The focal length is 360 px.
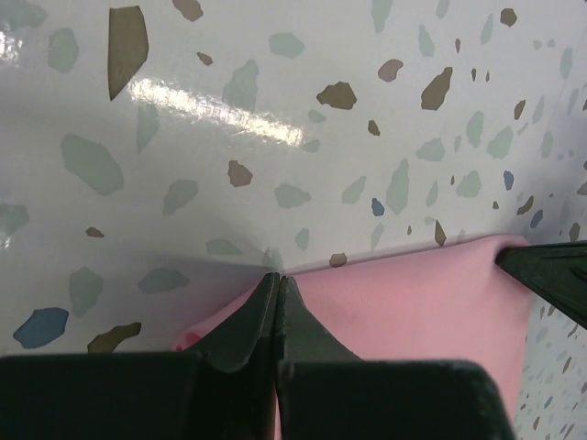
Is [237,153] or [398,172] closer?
[237,153]

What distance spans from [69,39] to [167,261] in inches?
2.88

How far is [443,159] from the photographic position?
187 millimetres

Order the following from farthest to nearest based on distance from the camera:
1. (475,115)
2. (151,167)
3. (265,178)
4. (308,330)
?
(475,115), (265,178), (151,167), (308,330)

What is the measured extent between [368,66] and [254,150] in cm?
6.1

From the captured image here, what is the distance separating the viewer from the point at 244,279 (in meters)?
0.147

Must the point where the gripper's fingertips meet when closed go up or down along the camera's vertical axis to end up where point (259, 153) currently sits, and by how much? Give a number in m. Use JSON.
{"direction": "up", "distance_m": 0.050}

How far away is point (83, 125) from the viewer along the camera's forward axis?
104mm

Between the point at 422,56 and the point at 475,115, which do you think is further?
the point at 475,115

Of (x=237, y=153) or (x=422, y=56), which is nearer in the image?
(x=237, y=153)

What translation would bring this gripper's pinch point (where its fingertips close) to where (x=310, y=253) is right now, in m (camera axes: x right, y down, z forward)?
(0.013, -0.011, 0.012)

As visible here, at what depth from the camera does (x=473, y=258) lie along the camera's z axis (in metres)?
0.217

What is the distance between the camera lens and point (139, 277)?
0.125 meters

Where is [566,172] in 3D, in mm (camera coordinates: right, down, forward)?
(195, -37, 259)

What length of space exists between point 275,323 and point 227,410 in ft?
0.148

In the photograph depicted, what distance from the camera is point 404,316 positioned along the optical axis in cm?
19.8

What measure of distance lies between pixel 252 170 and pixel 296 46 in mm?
48

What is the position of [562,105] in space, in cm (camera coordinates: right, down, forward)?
(17.2, -7.7, 23.1)

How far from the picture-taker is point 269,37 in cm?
12.4

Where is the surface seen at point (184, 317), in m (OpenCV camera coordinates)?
(-0.044, 0.037, 0.138)

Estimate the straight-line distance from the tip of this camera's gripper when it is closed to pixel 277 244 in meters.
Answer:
0.016

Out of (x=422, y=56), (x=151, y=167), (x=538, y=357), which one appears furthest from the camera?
(x=538, y=357)

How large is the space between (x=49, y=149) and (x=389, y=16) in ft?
0.440

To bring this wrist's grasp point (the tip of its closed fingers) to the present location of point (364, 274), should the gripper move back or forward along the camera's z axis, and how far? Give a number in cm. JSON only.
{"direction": "forward", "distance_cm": 2.8}

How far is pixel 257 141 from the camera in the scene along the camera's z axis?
0.133 m

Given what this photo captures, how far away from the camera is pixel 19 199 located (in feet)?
0.333

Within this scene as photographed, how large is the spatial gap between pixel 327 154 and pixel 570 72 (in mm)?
188
